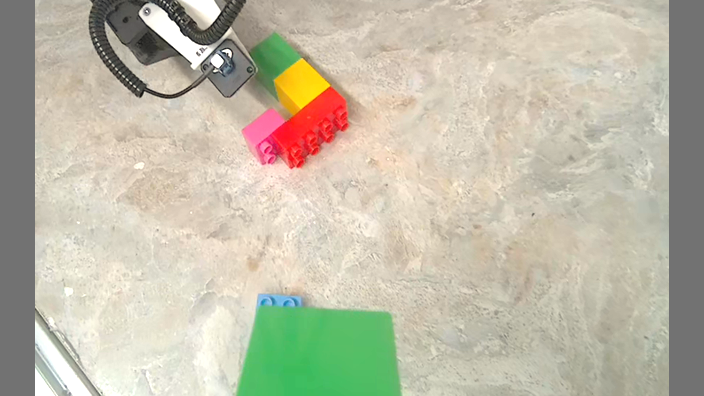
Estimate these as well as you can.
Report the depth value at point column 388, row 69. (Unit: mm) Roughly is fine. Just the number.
435
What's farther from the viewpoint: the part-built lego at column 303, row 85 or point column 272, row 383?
part-built lego at column 303, row 85
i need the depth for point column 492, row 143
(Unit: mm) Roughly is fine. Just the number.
403
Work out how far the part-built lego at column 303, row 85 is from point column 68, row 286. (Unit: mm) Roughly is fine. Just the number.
236
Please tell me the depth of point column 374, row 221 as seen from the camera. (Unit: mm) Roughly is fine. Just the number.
380
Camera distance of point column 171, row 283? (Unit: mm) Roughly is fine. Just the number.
366
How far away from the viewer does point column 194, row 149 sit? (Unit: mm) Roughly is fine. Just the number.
411
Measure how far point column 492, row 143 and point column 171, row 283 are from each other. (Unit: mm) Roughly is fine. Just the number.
272
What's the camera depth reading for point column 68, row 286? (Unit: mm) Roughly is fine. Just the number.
369
